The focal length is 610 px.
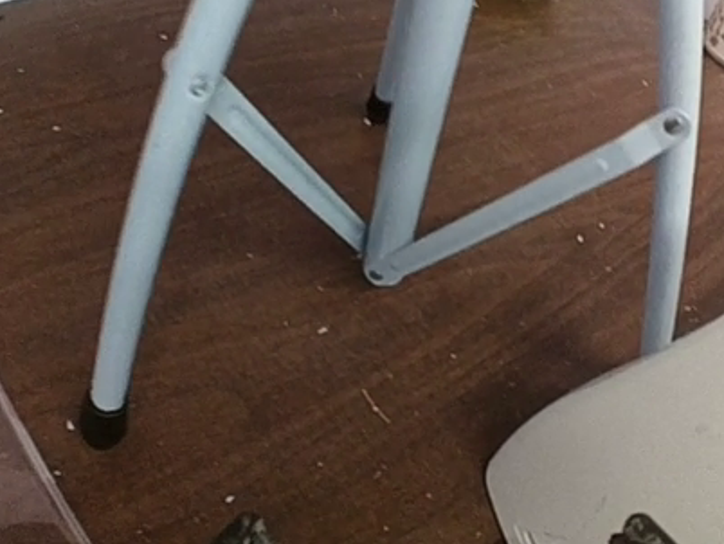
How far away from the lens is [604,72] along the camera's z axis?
0.467m

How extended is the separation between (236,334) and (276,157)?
0.334ft

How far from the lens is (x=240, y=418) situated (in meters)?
0.245

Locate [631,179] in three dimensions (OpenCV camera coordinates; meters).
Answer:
(0.181, -0.062, 0.377)

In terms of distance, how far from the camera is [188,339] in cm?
26.5

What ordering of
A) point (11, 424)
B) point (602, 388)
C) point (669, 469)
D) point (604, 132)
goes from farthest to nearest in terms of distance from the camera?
point (604, 132) → point (11, 424) → point (602, 388) → point (669, 469)

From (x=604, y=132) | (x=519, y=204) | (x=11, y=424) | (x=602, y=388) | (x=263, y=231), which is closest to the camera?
(x=602, y=388)

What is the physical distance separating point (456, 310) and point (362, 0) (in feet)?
1.061

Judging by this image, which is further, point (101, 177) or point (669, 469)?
point (101, 177)

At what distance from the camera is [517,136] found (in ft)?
1.278

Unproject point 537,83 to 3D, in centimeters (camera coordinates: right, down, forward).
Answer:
(13.4, -14.6, 43.9)

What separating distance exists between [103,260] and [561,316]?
0.232 meters

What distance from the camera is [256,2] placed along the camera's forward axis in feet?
1.539

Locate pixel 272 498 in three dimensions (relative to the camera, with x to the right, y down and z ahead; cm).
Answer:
(-3.6, 8.8, 22.5)

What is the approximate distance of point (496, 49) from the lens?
0.465 meters

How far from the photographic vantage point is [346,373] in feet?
0.867

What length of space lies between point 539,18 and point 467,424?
416 millimetres

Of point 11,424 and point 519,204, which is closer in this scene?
point 519,204

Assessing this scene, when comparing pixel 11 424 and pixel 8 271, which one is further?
pixel 8 271

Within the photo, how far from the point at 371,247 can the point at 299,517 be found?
116 millimetres

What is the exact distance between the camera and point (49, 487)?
213mm

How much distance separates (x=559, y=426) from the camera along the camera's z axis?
0.186m

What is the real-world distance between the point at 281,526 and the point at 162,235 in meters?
0.120
